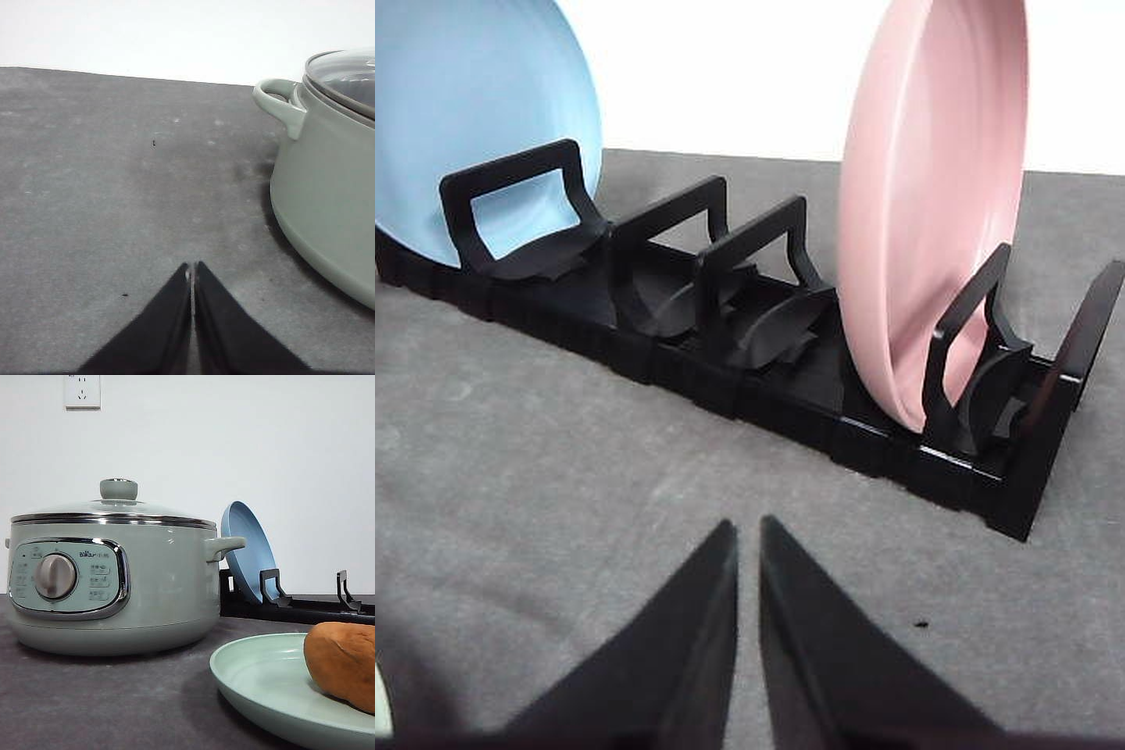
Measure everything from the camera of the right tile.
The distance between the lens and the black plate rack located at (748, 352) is 34.6 centimeters.
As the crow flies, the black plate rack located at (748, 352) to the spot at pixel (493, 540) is 14.4 centimeters.
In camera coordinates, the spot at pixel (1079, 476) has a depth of 32.2 centimeters.
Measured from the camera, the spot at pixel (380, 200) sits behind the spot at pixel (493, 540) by 11.4 centimeters.
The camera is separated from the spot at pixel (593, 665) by 7.8 centimeters.
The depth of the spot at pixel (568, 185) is 46.2 centimeters.
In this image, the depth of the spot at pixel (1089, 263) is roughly 51.1 centimeters.
